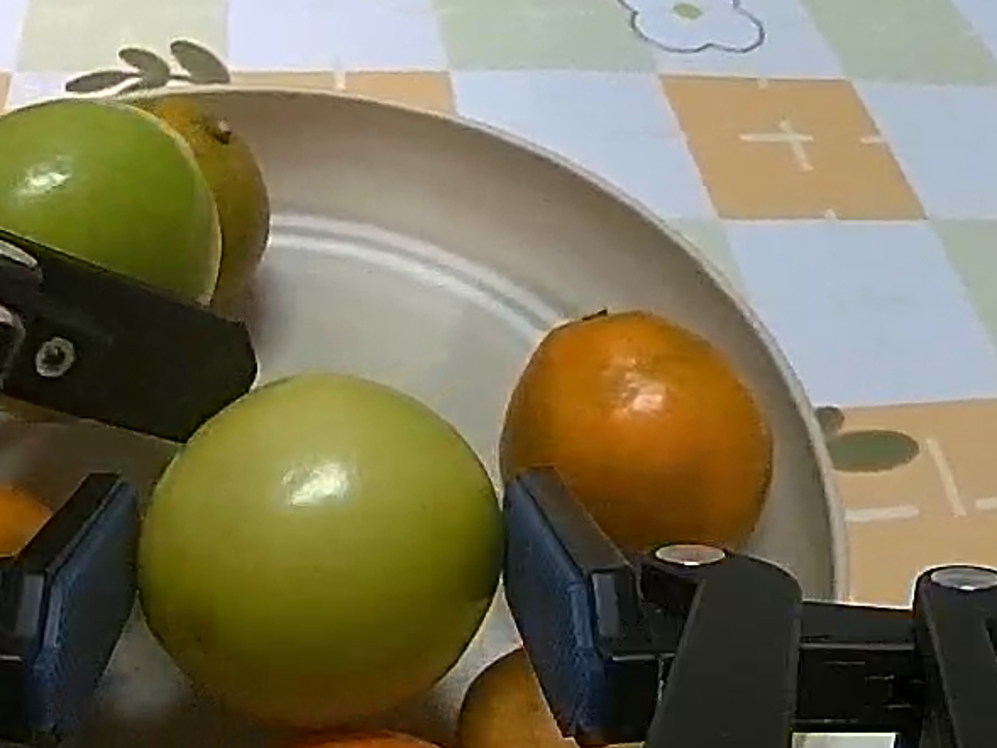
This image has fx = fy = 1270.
Moving sideways, through which edge could the green apple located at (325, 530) leave the frame after the shorter trip: right or left?
A) left
B) right
=> A
If the orange located at (627, 408) tows the green apple behind it, which way is the pair heading in the image, left or right?
A) right
B) left
=> A
